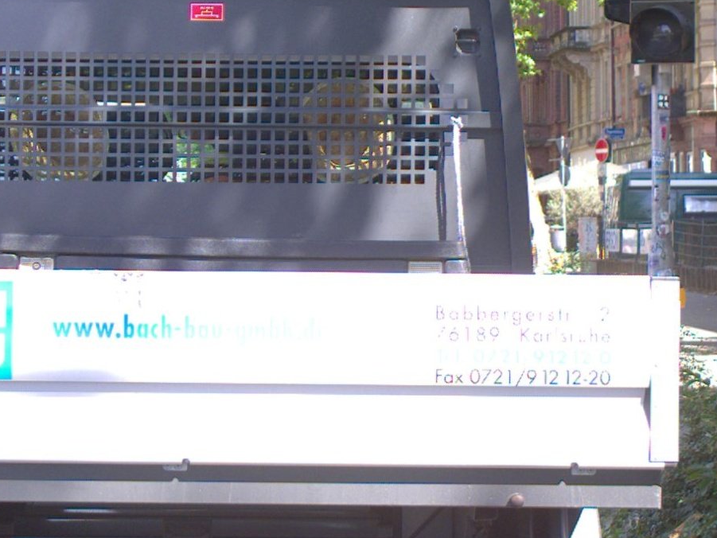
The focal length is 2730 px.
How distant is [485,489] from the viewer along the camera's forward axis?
5.76 meters

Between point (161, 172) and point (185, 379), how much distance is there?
242cm

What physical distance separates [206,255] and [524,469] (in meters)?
2.22

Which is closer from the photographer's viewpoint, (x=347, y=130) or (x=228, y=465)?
(x=228, y=465)

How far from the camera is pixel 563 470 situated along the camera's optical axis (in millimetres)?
5772

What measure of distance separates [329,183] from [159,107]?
0.56 meters

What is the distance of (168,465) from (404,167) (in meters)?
2.62

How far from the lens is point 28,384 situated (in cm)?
567

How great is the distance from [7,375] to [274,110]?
100 inches

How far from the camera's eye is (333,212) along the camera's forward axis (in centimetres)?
816

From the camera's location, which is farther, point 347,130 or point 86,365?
point 347,130

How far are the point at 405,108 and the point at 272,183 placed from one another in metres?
0.46

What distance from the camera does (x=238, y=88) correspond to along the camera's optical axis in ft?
26.8

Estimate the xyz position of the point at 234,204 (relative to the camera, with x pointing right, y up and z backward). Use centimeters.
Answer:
(-37, 19, -813)

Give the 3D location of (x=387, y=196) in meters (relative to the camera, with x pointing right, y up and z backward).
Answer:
(0.09, 0.21, -8.12)

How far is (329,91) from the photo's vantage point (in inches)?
321

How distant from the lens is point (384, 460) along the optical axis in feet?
18.8

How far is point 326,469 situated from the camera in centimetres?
573

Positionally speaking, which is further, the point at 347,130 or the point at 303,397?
the point at 347,130

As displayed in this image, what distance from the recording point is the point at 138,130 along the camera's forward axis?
8106mm

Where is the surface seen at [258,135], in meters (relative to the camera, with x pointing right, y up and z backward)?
(-0.30, 0.39, -8.13)
